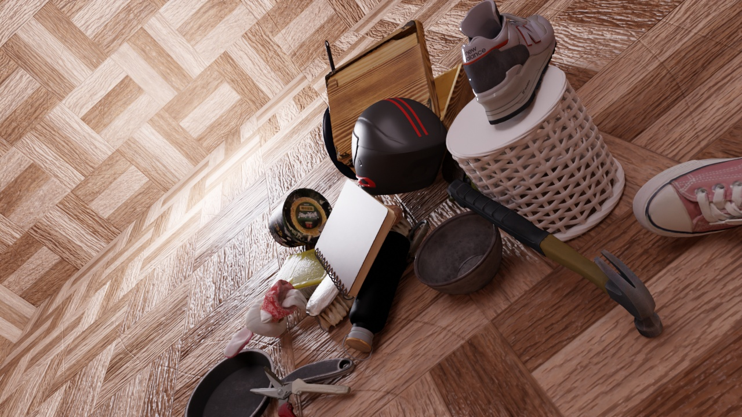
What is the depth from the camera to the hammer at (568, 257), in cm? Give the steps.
Edge pixels: (455, 179), (662, 327)
Actual size across the line of sight ≈ 31.9 cm
Apparent size = √((662 − 455)² + (327 − 179)²) = 254 px
Focal length ≈ 530 px
Distance from the camera = focal length × actual size ÷ apparent size = 530 × 31.9 ÷ 254 = 66.6 cm
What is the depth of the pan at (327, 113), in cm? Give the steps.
Edge pixels: (325, 40), (353, 179)
Actual size across the line of sight ≈ 34.9 cm
Apparent size = √((353 − 325)² + (179 − 40)²) = 142 px
Distance from the camera = focal length × actual size ÷ apparent size = 530 × 34.9 ÷ 142 = 130.3 cm
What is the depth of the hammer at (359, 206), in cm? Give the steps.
Edge pixels: (325, 226), (409, 225)
Actual size across the line of sight ≈ 16.5 cm
Apparent size = √((409 − 325)² + (226 − 225)²) = 84 px
Distance from the camera = focal length × actual size ÷ apparent size = 530 × 16.5 ÷ 84 = 104.1 cm
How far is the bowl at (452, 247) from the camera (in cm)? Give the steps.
Edge pixels: (415, 254), (502, 253)
Actual size across the line of sight ≈ 13.2 cm
Apparent size = √((502 − 415)² + (254 − 253)²) = 87 px
Distance from the camera = focal length × actual size ÷ apparent size = 530 × 13.2 ÷ 87 = 80.4 cm
